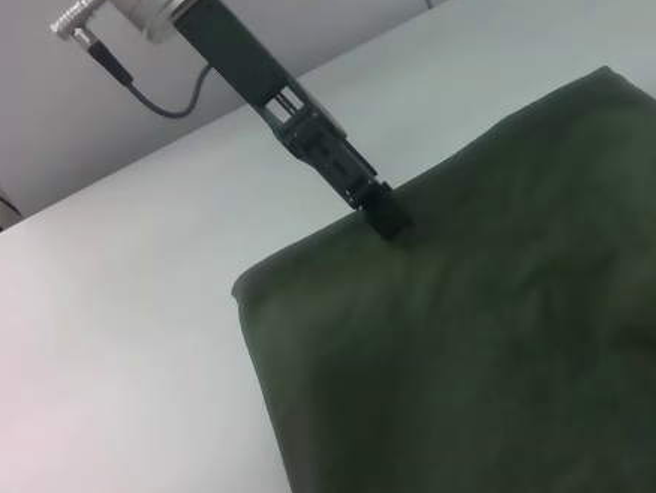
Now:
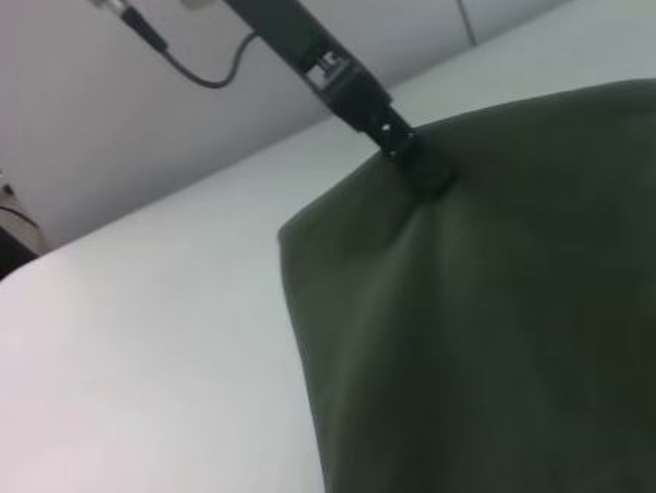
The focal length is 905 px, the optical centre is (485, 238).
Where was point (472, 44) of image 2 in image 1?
[428, 6]
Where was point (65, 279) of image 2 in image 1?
[41, 251]
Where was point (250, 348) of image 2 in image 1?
[225, 307]
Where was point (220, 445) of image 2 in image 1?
[202, 397]
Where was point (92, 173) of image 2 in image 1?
[61, 147]
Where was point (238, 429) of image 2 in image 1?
[218, 381]
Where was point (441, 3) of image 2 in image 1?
out of view
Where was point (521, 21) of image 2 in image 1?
out of view
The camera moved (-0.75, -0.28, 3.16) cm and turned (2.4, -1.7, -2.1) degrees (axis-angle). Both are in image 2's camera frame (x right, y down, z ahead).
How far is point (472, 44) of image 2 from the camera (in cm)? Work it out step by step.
Same point in image 1: (428, 6)
Lens distortion: small
Corrected for the turn = (428, 6) rotated by (-2.4, 1.7, 2.1) degrees = (463, 45)
Disparity in x = 463 - 472 = -9 px, too small to triangulate
Depth: about 81.4 cm
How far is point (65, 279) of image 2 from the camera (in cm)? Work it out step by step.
Same point in image 1: (41, 251)
Lens distortion: small
Corrected for the turn = (41, 251) rotated by (-2.4, 1.7, 2.1) degrees = (73, 273)
Disparity in x = 73 - 65 = 8 px, too small to triangulate
Depth: about 65.9 cm
